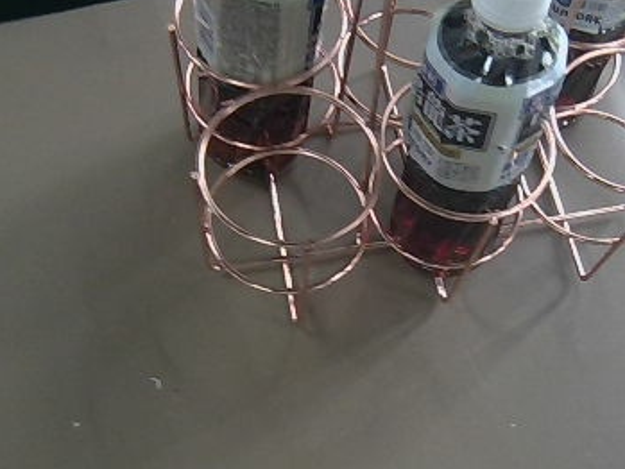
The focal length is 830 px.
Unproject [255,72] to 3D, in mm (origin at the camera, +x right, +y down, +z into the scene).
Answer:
(-28, -80, 420)

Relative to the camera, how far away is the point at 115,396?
1.494 feet

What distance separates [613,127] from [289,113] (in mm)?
231

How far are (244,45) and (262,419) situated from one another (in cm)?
19.7

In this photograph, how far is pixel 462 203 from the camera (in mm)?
411

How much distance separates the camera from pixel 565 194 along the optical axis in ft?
1.721

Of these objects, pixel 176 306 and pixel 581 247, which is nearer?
pixel 176 306

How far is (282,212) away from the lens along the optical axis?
509 millimetres

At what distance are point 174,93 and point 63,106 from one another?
0.067m

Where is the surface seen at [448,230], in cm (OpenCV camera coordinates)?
(7.2, -0.2, 43.8)

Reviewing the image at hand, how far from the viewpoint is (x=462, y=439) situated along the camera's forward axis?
45.4cm

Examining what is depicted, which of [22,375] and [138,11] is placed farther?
[138,11]

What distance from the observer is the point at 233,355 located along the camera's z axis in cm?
46.8

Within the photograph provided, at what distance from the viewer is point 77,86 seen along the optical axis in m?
0.538

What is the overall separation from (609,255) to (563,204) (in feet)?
0.202

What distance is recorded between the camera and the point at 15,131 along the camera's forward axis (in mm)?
521

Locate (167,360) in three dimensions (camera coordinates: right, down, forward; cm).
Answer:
(-8.0, 7.0, 46.5)

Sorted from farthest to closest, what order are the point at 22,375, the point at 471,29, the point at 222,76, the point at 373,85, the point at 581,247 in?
the point at 373,85
the point at 581,247
the point at 22,375
the point at 222,76
the point at 471,29

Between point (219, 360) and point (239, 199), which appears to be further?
point (239, 199)

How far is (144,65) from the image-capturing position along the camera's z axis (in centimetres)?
54.8

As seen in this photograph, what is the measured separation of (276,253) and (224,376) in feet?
0.265

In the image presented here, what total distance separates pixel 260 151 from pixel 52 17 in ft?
0.597

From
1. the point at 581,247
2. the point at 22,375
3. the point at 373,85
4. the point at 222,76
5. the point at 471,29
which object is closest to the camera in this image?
the point at 471,29
